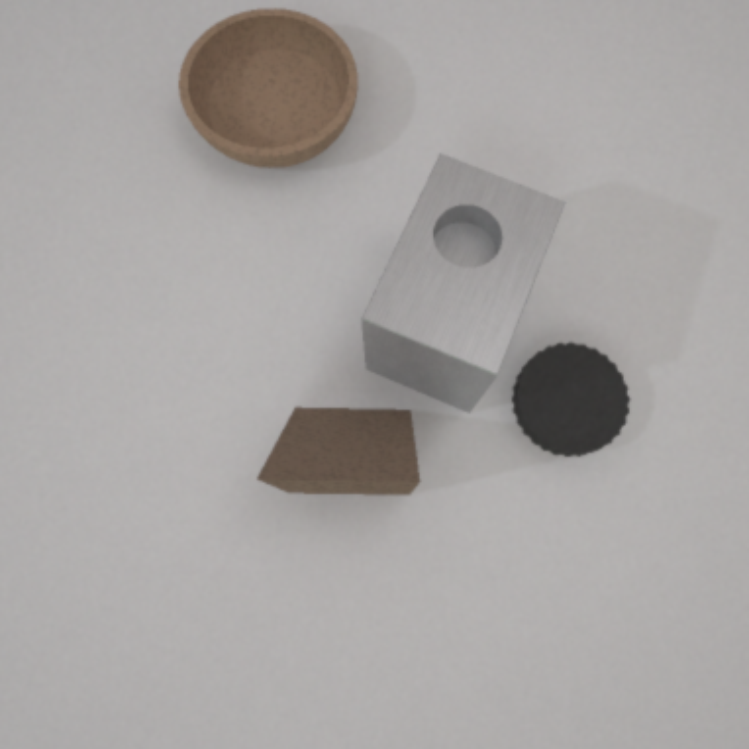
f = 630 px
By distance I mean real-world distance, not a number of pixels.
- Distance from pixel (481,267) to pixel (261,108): 17.2 cm
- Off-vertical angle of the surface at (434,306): 90°
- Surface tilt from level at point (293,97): 0°
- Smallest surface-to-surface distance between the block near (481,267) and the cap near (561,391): 1.4 cm
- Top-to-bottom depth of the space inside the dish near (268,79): 1.9 cm
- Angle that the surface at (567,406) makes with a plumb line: 90°
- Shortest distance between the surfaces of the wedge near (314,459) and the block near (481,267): 0.9 cm
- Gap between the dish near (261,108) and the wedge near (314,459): 12.1 cm
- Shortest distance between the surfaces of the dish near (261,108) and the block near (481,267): 6.5 cm
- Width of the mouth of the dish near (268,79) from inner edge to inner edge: 8.0 cm
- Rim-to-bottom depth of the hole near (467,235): 1.5 cm
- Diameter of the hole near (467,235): 2.7 cm
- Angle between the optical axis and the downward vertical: 14°
